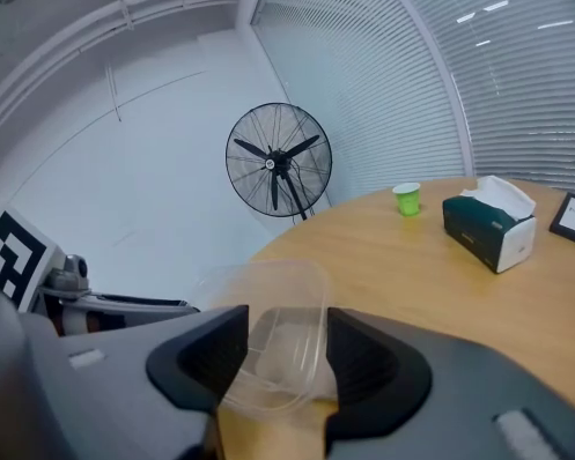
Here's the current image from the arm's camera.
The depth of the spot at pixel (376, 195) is 656 millimeters.
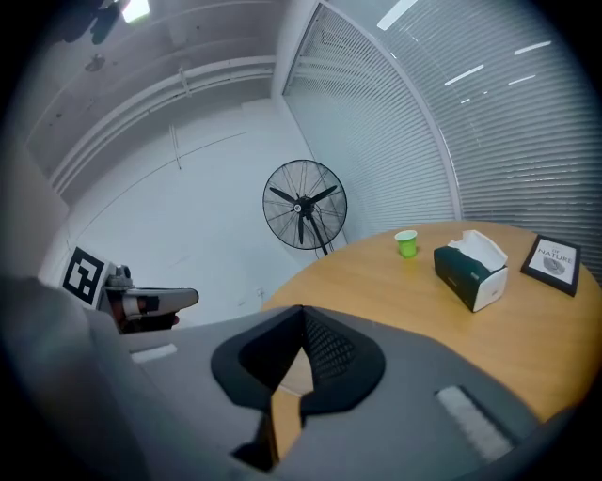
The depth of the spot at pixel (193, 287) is 1295 millimeters.
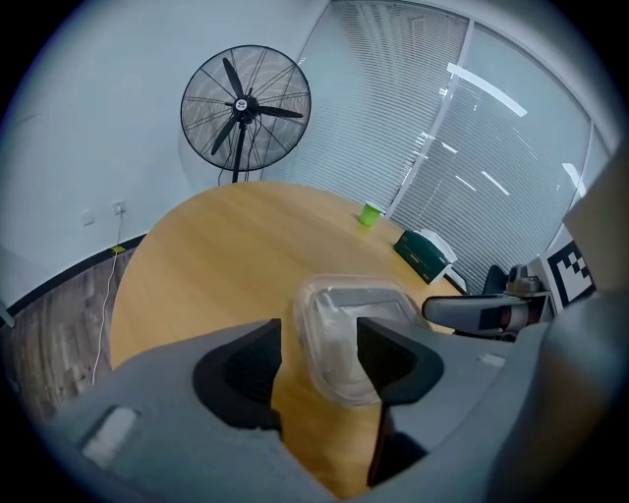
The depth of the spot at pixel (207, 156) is 680 millimeters.
